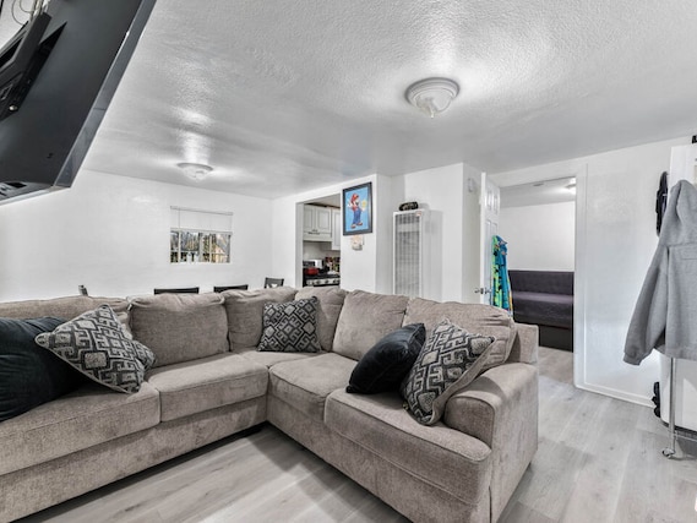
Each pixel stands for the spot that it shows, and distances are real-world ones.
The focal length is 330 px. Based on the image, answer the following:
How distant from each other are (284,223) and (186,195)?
5.12 feet

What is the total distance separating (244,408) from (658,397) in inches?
128

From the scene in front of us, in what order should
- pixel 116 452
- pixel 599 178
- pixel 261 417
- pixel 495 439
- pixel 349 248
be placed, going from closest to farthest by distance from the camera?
1. pixel 495 439
2. pixel 116 452
3. pixel 261 417
4. pixel 599 178
5. pixel 349 248

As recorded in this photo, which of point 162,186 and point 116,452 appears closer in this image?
point 116,452

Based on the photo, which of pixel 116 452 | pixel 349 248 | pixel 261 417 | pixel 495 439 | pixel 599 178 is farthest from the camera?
pixel 349 248

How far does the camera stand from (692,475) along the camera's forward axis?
1.80m

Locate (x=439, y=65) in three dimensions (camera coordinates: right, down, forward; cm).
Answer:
(50, -108, 177)

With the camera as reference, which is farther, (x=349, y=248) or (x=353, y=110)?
(x=349, y=248)

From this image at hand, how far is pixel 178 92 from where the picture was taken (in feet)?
7.11

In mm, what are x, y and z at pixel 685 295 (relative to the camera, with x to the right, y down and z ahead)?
(2075, 211, 1911)

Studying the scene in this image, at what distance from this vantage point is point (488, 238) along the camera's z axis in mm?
3187

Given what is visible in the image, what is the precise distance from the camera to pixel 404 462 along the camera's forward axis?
1.44 meters

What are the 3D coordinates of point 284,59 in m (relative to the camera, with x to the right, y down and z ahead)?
(-0.34, -1.09, 1.78)

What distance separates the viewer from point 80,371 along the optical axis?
179 centimetres

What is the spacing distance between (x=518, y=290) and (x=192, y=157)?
5.76 m

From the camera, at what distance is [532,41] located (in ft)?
5.07

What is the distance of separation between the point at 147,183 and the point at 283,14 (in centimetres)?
403

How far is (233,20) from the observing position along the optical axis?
1.50 m

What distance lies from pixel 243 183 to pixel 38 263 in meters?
2.50

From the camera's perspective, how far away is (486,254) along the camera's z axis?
3142mm

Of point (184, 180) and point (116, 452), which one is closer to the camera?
point (116, 452)

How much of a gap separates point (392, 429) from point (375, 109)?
80.6 inches

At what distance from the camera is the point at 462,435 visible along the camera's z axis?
1.37 meters
